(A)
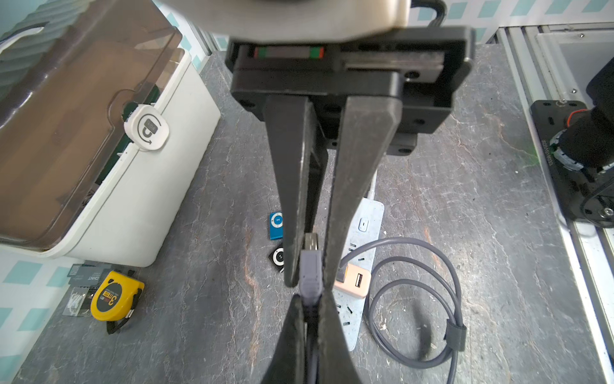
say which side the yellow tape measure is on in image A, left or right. left
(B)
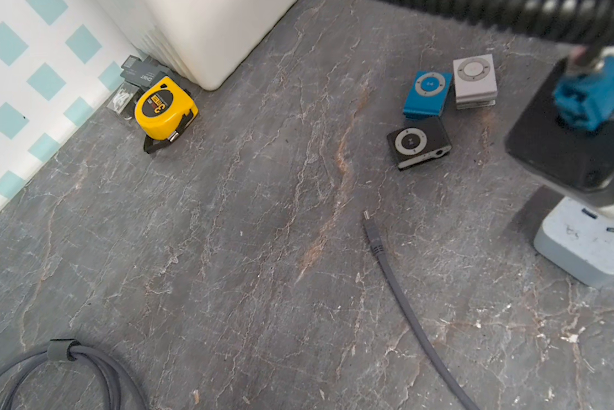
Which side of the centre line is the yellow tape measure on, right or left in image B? left
